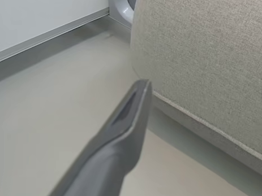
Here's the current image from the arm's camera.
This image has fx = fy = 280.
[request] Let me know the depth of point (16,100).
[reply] Its depth is about 0.585m.
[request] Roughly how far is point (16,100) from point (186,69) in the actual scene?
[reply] ~0.362m
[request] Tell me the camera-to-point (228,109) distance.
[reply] It's about 0.356m away.
